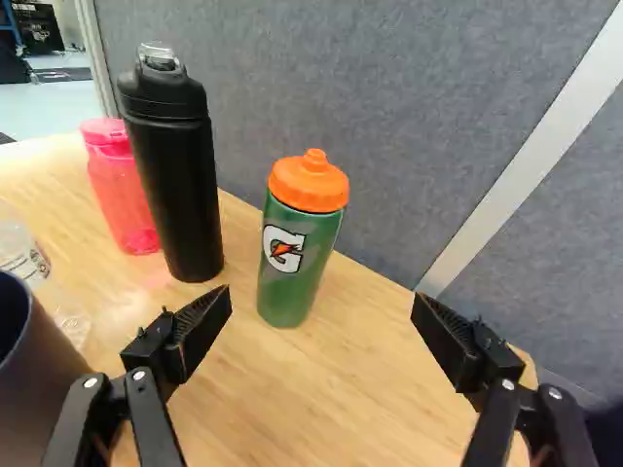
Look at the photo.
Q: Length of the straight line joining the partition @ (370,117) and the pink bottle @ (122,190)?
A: 32.8 centimeters.
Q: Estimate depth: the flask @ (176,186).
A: 22.9 centimeters.
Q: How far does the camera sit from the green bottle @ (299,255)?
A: 21.2 centimeters.
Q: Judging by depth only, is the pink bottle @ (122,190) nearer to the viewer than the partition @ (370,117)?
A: Yes.
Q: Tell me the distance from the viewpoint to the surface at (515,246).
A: 32.1 centimeters.
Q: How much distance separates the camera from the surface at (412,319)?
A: 18.3 centimeters.
